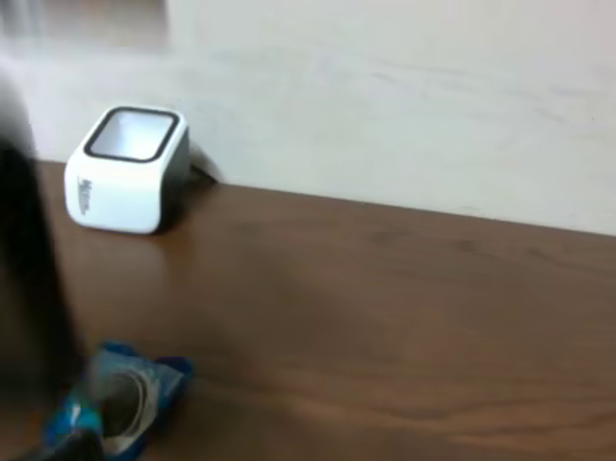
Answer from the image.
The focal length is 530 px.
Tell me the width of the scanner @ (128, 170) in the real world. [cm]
about 11 centimeters
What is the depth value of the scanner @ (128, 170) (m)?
about 0.45 meters
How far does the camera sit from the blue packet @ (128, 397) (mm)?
about 269 millimeters
